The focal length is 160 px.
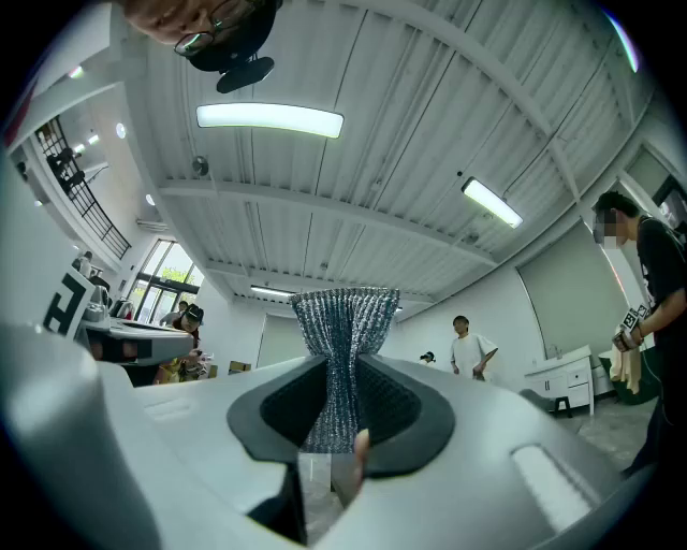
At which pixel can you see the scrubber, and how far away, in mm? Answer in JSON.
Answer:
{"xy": [346, 317], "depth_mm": 103}

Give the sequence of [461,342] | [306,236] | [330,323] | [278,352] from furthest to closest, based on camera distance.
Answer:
[278,352]
[306,236]
[461,342]
[330,323]

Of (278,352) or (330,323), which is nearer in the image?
(330,323)

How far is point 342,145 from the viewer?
49.93 inches

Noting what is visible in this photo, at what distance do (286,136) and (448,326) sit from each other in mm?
4661

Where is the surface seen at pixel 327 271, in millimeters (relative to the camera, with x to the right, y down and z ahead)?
(-303, -86, 3110)

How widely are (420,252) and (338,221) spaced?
1.466 meters

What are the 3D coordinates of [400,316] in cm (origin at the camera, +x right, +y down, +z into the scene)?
(191.6, 136.0, 516.6)

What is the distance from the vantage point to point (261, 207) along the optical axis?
6.126ft

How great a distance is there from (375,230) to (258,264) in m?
2.304

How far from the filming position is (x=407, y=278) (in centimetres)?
328.6

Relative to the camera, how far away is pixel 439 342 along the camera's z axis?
3662 millimetres

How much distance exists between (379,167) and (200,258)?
135.02 inches

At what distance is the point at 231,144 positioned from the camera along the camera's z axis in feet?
3.789

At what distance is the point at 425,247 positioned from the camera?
2.440 meters

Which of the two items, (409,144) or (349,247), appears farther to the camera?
(349,247)

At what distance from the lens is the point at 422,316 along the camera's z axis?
4469mm

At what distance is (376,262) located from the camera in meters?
2.825
